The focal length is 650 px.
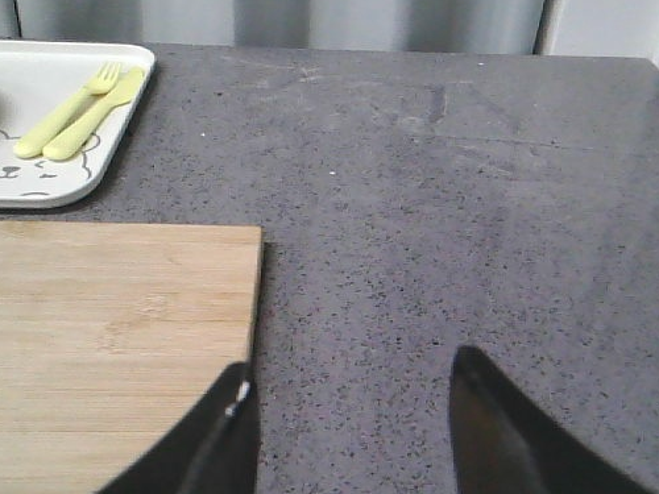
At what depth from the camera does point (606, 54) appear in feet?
2.261

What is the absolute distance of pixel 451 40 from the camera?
0.697 metres

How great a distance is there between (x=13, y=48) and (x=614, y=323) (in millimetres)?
586

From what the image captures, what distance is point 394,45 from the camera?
702 millimetres

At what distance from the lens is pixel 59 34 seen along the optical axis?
70.1 cm

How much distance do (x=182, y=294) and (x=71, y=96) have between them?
11.09 inches

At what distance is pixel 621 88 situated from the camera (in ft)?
2.065

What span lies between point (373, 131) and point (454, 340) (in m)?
0.242

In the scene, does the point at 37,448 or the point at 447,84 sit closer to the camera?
the point at 37,448

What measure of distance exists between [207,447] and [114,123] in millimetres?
492

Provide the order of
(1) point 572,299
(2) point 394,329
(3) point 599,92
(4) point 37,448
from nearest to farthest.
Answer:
(4) point 37,448
(2) point 394,329
(1) point 572,299
(3) point 599,92

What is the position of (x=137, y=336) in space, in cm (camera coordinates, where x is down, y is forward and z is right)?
(4.5, 33.5, -9.7)

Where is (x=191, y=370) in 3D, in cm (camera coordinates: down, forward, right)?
(6.0, 31.8, -6.6)

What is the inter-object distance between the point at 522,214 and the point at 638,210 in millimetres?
87

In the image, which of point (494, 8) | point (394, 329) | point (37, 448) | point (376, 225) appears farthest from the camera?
point (494, 8)

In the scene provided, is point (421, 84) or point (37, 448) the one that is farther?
point (421, 84)

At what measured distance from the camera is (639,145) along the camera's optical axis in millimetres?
541

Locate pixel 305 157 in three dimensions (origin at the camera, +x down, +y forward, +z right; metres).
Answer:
(-0.071, 0.511, -0.019)

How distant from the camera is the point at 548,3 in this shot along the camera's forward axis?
67.0 centimetres

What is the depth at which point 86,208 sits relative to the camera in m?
0.447

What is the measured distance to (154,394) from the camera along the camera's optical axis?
0.307m

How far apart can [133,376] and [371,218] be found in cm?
19.9
